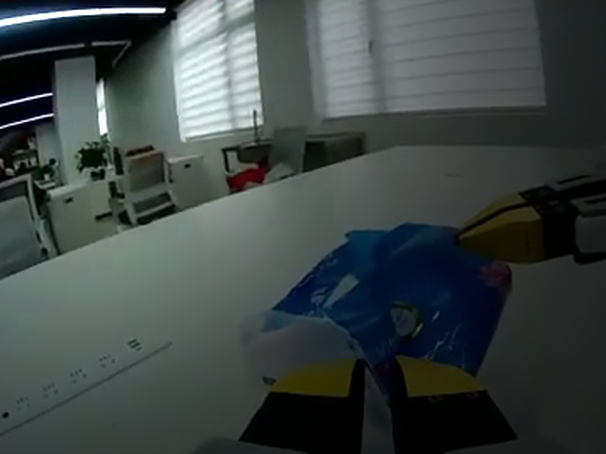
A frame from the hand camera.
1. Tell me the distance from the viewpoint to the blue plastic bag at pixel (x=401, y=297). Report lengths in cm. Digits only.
14.0
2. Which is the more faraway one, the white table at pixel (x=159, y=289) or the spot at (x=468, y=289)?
white table at pixel (x=159, y=289)
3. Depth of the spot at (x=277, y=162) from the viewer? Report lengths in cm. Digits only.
242.6
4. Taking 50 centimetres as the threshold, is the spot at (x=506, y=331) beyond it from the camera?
No.
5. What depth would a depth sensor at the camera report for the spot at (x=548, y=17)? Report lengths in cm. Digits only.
133.2
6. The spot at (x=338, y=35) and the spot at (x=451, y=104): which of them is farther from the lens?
spot at (x=338, y=35)
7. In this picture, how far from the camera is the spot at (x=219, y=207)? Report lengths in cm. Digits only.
95.5
